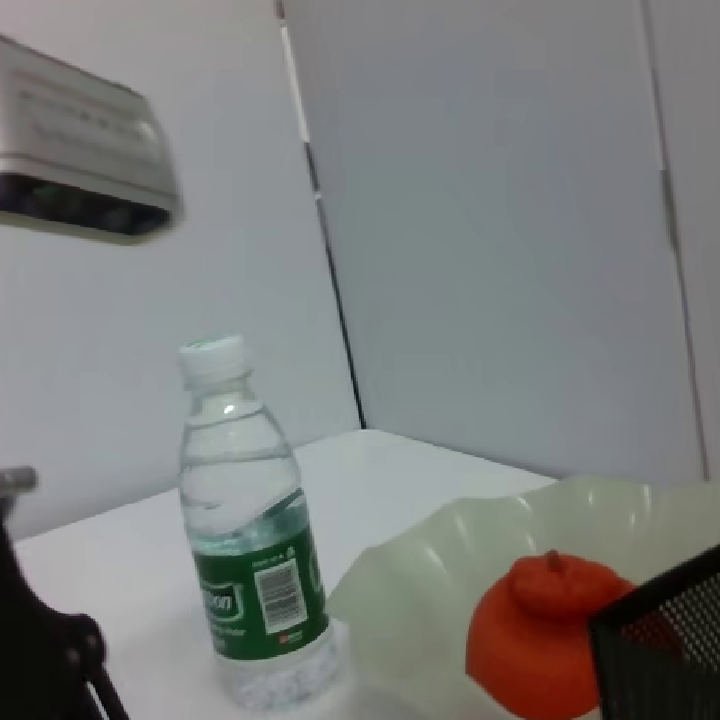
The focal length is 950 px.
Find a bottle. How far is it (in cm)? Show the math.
Pixel: (246, 527)
Endpoints: (188, 537), (308, 510)
Size in pixels = sqrt((308 - 188)^2 + (537 - 510)^2) = 123 px
Actual size ≈ 5.9 cm
Depth = focal length * actual size / size in pixels = 950 * 5.9 / 123 = 45.6 cm
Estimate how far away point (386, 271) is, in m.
0.836
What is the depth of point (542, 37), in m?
0.603
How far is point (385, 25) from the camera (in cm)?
74.2
